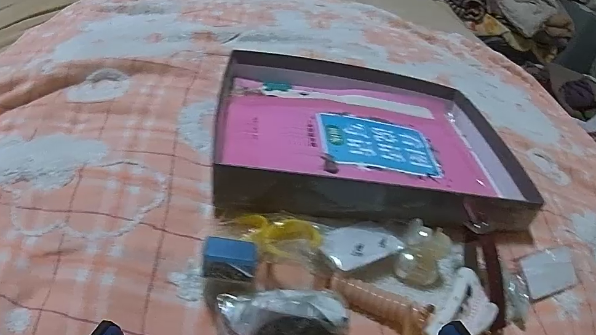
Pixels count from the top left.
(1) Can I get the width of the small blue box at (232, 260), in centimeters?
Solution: about 3.0 centimeters
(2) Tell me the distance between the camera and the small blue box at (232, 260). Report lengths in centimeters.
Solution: about 21.1 centimeters
